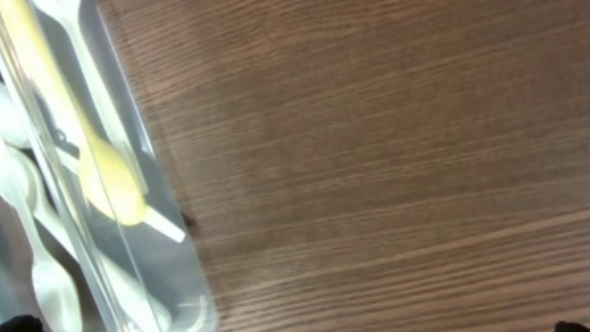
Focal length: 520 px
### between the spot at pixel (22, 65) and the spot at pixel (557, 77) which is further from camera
spot at pixel (22, 65)

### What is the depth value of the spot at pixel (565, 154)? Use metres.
0.251

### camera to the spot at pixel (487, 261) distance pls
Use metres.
0.270

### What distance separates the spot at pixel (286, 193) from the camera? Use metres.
0.286

